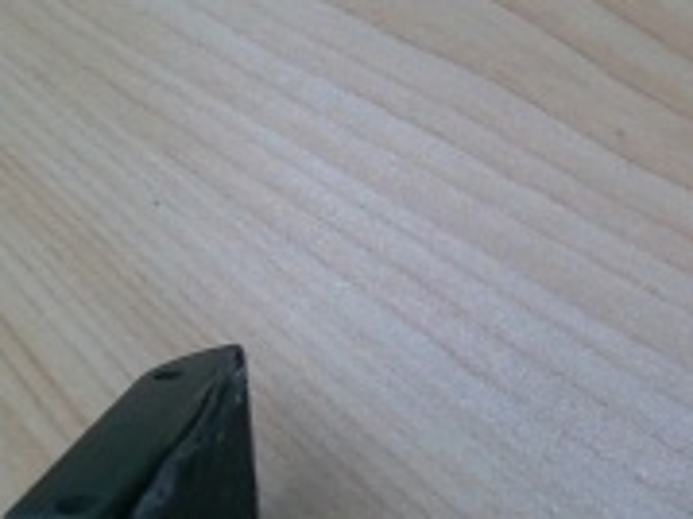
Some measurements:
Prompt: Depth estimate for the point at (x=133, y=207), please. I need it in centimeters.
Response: The depth is 13.8 cm.

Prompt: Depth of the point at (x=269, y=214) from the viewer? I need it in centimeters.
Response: Depth: 13.5 cm.

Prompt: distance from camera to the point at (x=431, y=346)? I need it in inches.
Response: 4.7 in or so.

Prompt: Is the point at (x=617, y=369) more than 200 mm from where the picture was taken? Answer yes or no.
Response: No.

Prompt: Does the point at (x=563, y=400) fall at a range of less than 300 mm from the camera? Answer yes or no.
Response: Yes.

